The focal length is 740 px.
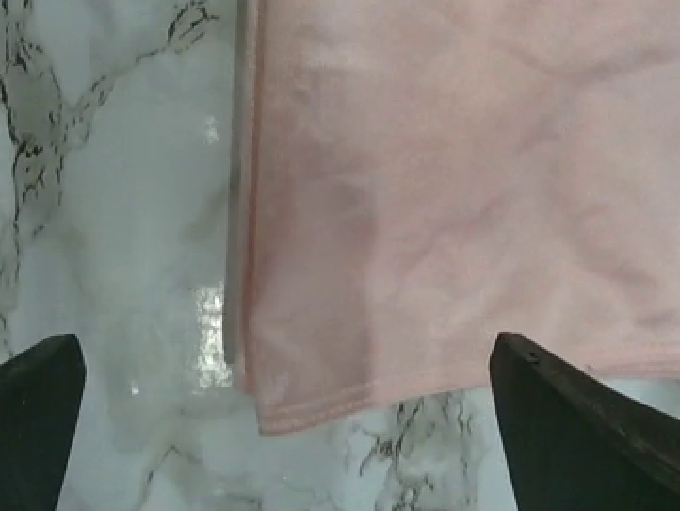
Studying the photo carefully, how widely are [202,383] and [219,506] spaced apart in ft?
0.134

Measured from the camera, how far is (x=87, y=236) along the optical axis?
0.610ft

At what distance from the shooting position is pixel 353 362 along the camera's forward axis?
21.9cm

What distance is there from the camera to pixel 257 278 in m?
0.202

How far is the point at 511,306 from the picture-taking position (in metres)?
0.230

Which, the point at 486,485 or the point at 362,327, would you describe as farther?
the point at 486,485

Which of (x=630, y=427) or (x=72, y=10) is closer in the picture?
(x=630, y=427)

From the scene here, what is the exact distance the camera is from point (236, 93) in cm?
18.7

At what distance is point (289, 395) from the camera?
0.216m

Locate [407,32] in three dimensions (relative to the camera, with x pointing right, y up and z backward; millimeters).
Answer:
(18, 59, -195)

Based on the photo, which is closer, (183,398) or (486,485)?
(183,398)

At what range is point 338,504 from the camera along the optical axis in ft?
0.760

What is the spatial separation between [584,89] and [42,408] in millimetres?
169

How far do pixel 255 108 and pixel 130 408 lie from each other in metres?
0.088

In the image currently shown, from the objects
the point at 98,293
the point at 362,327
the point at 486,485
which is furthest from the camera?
the point at 486,485

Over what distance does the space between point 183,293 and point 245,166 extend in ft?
0.124

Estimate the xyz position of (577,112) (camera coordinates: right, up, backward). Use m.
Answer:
(0.069, 0.042, -0.218)

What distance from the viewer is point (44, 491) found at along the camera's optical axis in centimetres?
12.6

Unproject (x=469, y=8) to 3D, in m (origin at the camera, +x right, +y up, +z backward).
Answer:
(0.035, 0.066, -0.199)

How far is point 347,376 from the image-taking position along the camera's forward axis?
22.0 cm

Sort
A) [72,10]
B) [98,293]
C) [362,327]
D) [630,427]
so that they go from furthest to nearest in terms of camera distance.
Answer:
[362,327]
[98,293]
[72,10]
[630,427]

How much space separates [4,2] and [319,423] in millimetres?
140
